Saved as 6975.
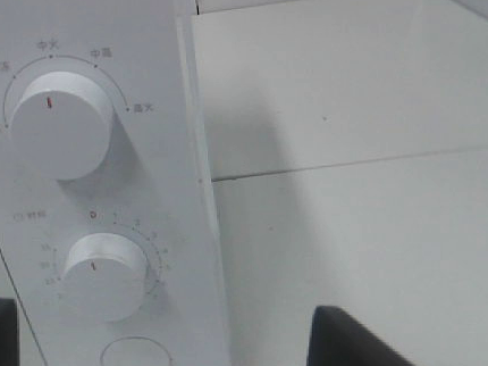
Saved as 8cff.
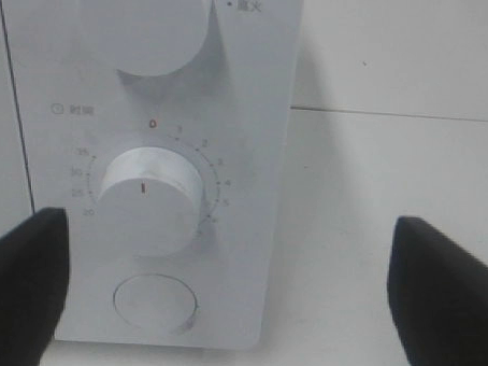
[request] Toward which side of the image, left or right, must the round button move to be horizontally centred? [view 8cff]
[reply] right
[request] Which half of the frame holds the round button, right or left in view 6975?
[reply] left
